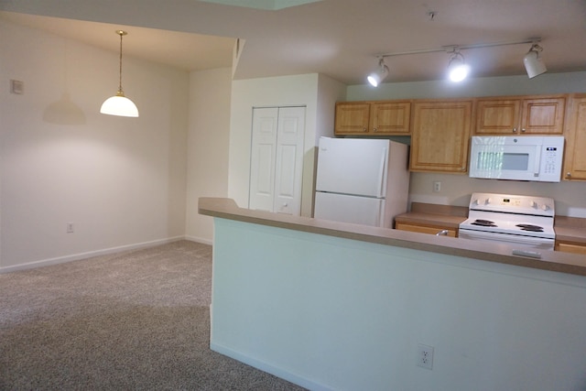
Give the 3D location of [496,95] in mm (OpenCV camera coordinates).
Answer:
(2006, -982, 3670)

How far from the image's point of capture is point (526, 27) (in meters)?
2.38

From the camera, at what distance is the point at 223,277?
98.4 inches

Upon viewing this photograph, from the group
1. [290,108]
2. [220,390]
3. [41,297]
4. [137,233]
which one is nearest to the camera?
[220,390]

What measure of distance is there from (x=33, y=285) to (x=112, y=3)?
2792 mm

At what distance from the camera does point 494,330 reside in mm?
1669

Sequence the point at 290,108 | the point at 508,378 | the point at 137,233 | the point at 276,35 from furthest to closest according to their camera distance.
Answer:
the point at 137,233 → the point at 290,108 → the point at 276,35 → the point at 508,378

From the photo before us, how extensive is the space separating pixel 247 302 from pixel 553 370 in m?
1.62

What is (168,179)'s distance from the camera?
18.1 ft

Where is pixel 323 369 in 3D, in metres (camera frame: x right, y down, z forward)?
(0.18, 0.99, 2.13)

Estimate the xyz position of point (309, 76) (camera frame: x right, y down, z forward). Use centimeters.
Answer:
(17, -128, 401)

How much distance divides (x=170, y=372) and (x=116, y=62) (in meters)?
3.95

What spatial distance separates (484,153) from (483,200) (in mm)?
561

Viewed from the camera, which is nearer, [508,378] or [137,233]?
[508,378]

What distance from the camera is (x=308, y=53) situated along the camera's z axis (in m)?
3.29

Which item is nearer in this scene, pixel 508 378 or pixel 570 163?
pixel 508 378

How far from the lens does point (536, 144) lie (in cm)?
324

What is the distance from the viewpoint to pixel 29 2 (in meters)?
2.57

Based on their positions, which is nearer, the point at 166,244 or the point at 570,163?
the point at 570,163

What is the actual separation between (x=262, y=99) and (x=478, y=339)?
345 centimetres

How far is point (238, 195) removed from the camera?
184 inches

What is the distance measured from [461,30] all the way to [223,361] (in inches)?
107

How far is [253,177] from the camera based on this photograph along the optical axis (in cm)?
454
